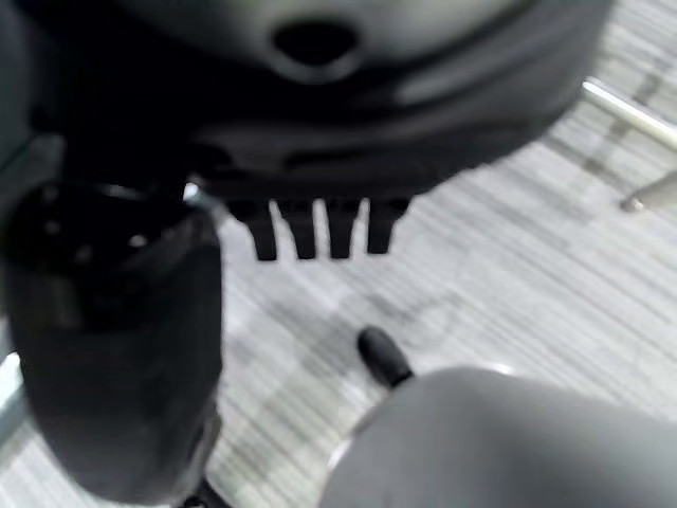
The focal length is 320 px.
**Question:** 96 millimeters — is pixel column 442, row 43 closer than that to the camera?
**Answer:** Yes.

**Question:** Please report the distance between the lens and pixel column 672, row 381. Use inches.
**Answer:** 19.9 inches.

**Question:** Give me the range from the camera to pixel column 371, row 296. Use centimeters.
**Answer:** 58.6 centimeters.

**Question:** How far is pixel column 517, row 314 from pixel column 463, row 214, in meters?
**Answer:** 0.204 meters.

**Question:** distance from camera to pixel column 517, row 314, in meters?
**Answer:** 0.553 meters.

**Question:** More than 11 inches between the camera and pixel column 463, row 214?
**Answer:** Yes.

